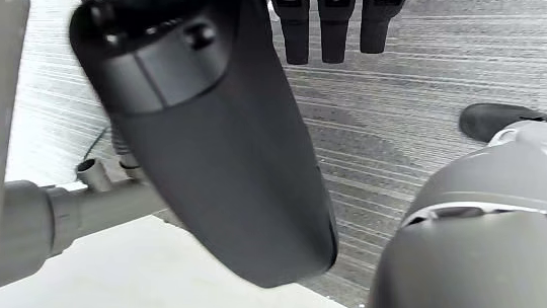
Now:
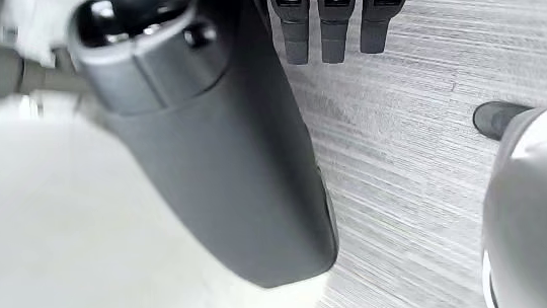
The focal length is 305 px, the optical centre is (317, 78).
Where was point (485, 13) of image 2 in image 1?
[545, 21]
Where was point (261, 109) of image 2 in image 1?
on the gripper
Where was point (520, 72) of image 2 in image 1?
out of view
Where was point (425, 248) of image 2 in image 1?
hidden
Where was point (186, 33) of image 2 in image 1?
on the gripper
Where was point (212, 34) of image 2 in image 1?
on the gripper
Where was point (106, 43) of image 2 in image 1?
on the gripper
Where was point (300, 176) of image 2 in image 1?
on the gripper
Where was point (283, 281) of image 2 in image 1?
on the gripper
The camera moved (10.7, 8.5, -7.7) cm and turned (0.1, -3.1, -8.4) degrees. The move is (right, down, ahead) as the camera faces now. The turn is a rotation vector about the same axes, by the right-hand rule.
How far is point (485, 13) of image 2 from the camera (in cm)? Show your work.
Same point in image 1: (545, 21)
Lens distortion: small
With the camera's turn undone = (545, 21) rotated by (-0.1, 3.1, 8.4) degrees = (578, 56)
Parallax in x = 578 - 485 = 93 px
Pixels from centre = 578 - 317 = 261 px
Depth = (focal length · move right - pixels from centre · move ahead) / parallax = (305 · 10.7 - 261 · (-7.7)) / 93 = (3263.5 - (-2009.7)) / 93 = 5273.2 / 93 = 56.7 cm
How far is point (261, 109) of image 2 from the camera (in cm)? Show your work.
Same point in image 1: it moves with the camera, so can't triangulate
Depth ≈ 5.7 cm
